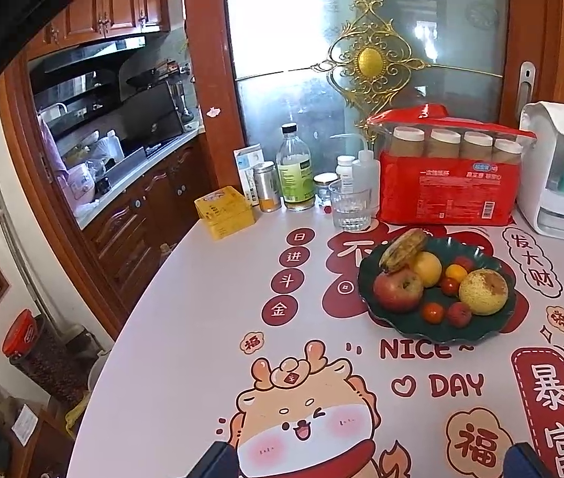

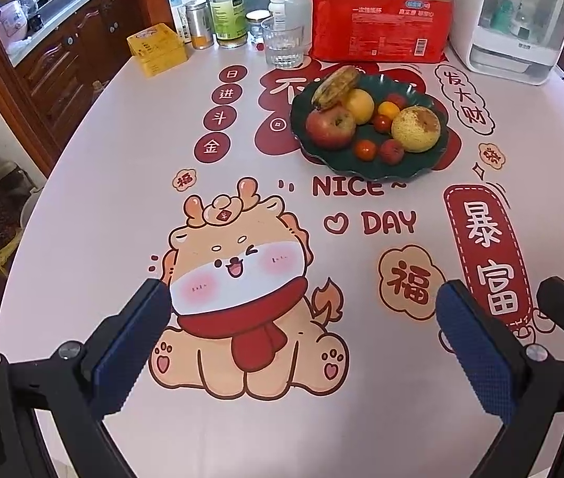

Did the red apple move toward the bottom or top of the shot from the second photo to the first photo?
bottom

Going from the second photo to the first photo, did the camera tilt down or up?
up

